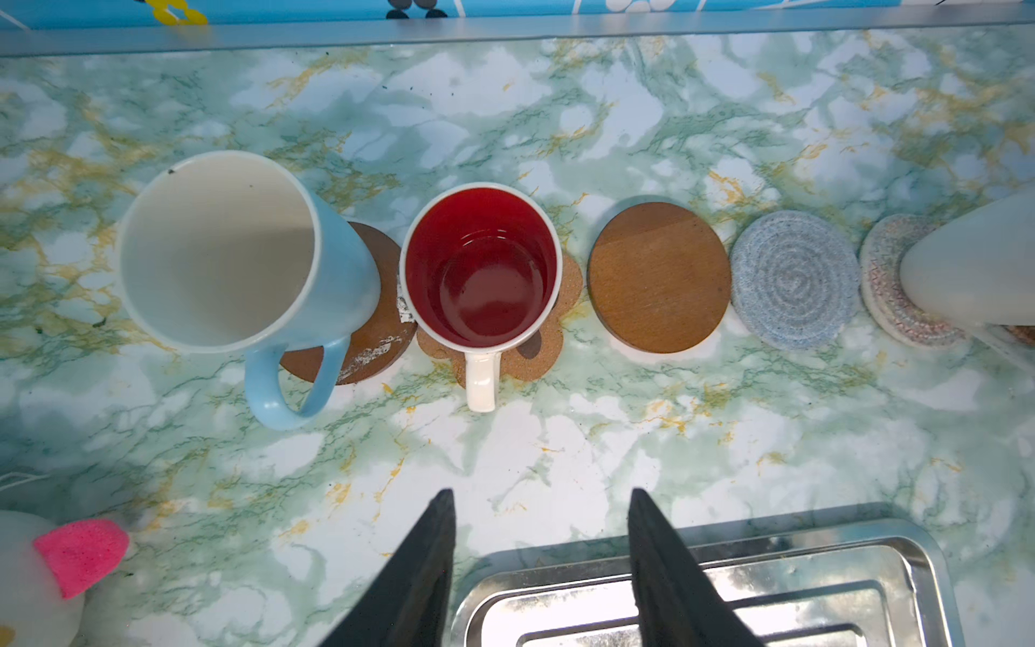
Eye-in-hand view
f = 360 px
> Would shifting the red-lined mug a little to the left in the picture bring it closer to the brown disc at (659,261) there?
no
> If x runs from the photo's left edge rightward, is the red-lined mug's x minus the brown disc's x negative?
yes
